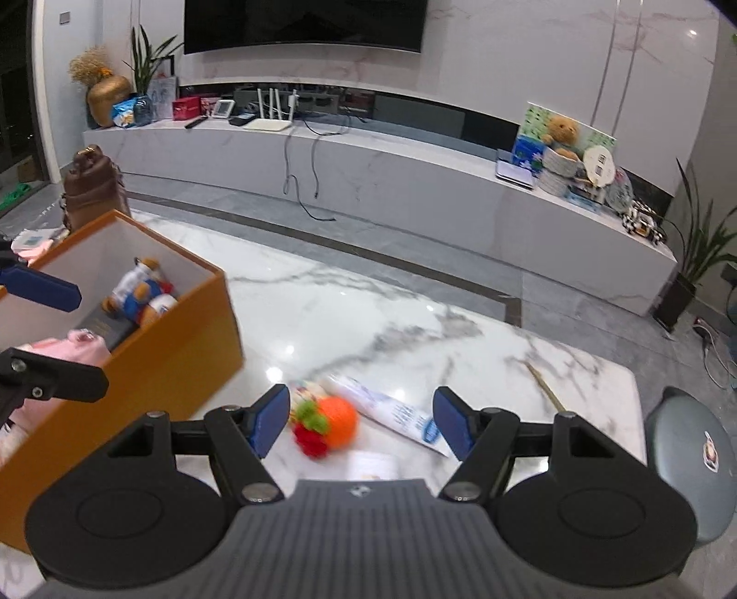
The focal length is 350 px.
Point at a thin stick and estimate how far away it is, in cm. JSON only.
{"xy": [546, 390], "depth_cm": 33.2}
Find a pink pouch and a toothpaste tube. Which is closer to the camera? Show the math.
Pink pouch: at (78, 346), depth ~ 22.4 cm
Toothpaste tube: at (396, 413), depth ~ 29.0 cm
Depths: 22.4 < 29.0
Answer: pink pouch
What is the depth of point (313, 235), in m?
1.252
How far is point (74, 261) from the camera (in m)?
0.284
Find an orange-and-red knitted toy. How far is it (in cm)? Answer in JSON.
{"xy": [330, 426], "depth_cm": 25.1}
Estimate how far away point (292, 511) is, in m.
0.047
